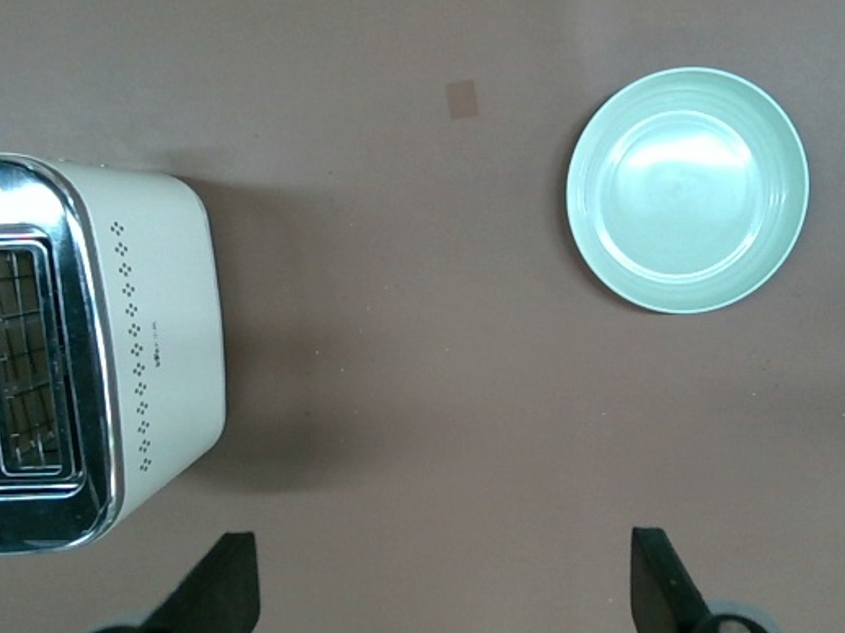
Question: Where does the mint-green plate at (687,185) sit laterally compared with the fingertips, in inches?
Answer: right by 7.0 in

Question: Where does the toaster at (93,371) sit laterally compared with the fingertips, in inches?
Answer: left by 9.0 in

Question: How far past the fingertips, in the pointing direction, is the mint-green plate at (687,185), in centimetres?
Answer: approx. 38.0 cm

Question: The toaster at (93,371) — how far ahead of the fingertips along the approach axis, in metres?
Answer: approx. 0.215 m

